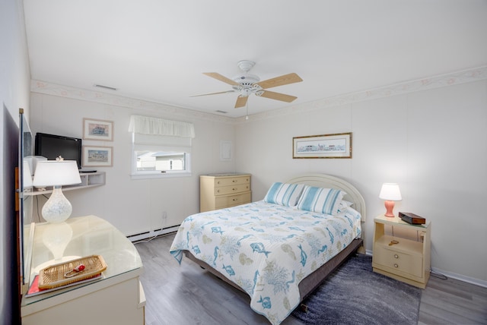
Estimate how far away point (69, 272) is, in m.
1.08
